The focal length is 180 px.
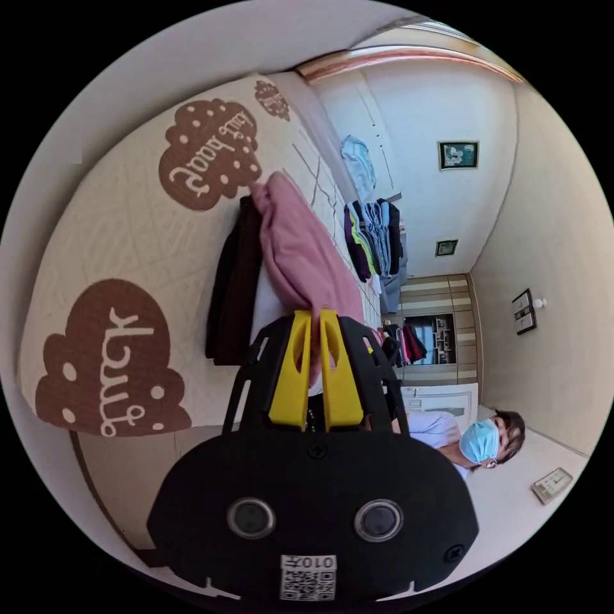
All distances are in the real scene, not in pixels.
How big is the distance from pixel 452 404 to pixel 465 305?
8.233 ft

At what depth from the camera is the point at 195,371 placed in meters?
0.172

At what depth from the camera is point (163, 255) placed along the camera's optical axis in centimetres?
13.9

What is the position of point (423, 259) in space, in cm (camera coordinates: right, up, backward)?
(239.6, 112.5, -323.5)

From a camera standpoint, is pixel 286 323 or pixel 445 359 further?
pixel 445 359

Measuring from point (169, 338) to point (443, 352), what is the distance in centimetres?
474.9

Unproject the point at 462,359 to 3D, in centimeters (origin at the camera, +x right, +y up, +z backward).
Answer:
(342.6, -101.6, -307.2)

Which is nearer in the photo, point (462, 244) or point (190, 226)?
point (190, 226)

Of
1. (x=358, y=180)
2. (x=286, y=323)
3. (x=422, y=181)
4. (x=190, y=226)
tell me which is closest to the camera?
(x=286, y=323)

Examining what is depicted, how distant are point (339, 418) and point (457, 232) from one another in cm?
368.9

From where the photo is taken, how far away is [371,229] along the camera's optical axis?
0.740 m

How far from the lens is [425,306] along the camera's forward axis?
379.1 cm

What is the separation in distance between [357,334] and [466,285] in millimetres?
4989

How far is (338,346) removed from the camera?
3.64 inches

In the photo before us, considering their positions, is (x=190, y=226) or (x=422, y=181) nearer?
(x=190, y=226)

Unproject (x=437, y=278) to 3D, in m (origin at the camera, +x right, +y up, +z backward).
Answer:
(3.164, 0.865, -3.729)

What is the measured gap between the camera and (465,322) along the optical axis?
10.468 feet

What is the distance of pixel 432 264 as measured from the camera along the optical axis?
331.0 centimetres

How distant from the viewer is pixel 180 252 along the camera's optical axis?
15.7 cm

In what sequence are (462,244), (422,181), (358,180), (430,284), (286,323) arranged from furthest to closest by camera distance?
(430,284) → (462,244) → (422,181) → (358,180) → (286,323)

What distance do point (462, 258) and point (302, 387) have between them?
445.5 centimetres

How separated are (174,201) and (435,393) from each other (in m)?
3.212

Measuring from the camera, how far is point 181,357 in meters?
0.158
